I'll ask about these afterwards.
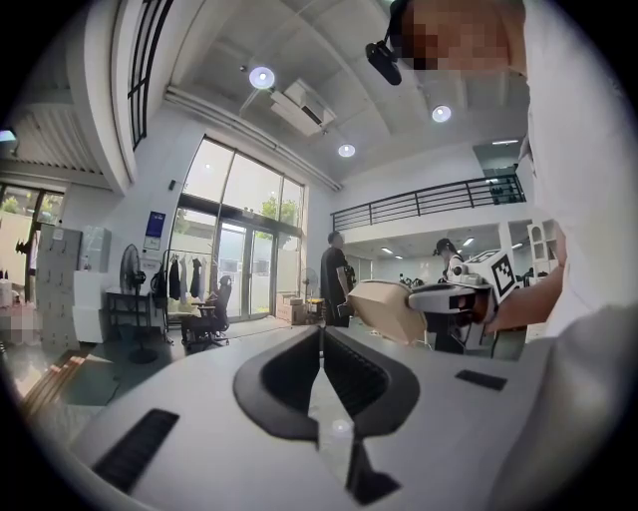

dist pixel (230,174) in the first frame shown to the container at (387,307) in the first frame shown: 4.2 metres
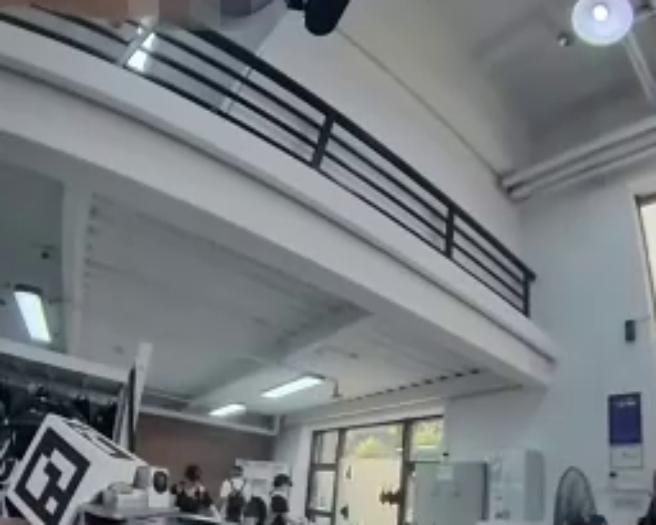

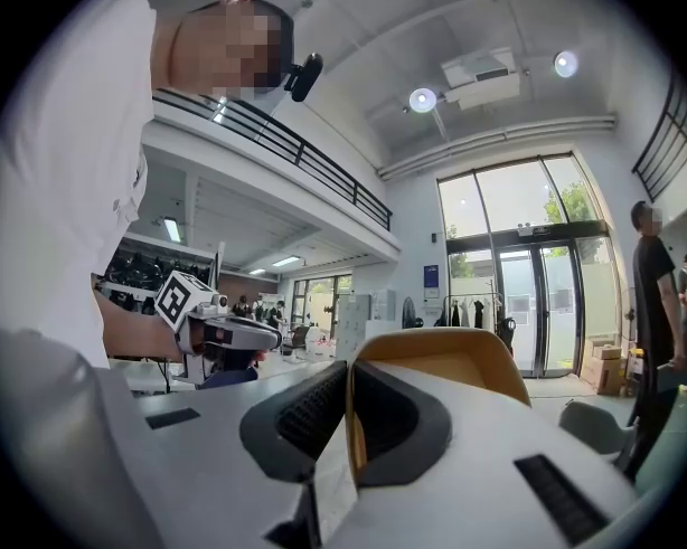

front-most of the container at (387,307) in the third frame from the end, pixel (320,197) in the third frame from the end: The container at (387,307) in the third frame from the end
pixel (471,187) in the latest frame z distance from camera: 2.9 metres
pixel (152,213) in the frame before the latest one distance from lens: 2.0 metres
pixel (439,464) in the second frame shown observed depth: 3.2 metres
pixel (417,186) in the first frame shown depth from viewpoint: 3.8 metres
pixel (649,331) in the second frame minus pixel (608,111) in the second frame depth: -1.3 metres
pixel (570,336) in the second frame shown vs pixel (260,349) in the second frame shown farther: Pixel (260,349) in the second frame shown
